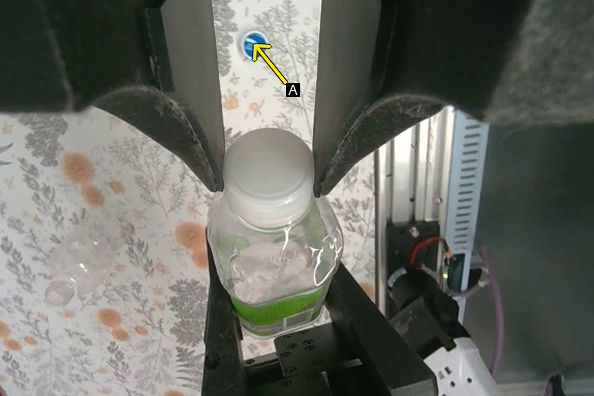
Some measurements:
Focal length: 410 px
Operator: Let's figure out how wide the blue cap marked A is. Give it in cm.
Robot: 3.0cm
